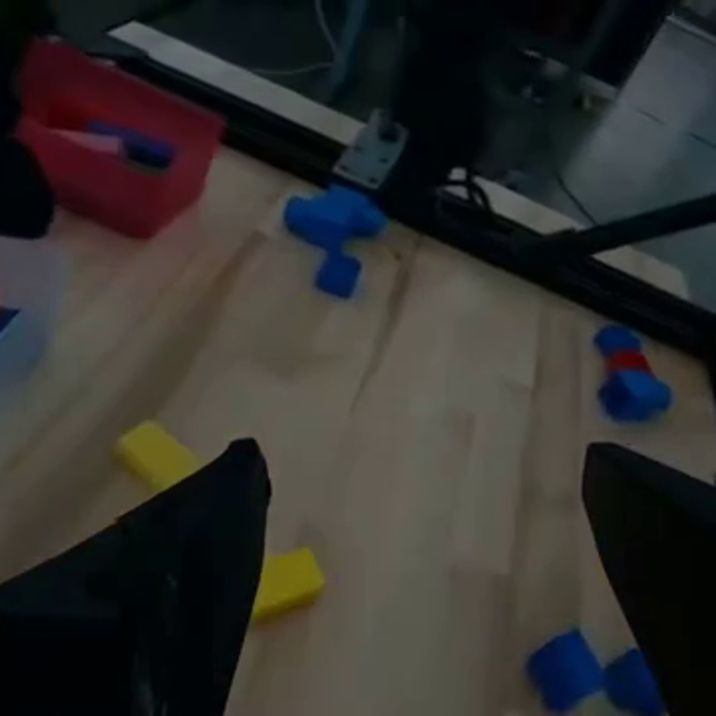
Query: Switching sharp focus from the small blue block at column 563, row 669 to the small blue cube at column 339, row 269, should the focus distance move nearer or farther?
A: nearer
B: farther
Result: B
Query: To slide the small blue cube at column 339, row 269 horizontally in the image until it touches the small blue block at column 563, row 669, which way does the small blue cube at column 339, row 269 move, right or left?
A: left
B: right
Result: B
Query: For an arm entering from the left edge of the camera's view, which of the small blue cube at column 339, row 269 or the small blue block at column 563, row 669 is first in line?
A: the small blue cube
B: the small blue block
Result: A
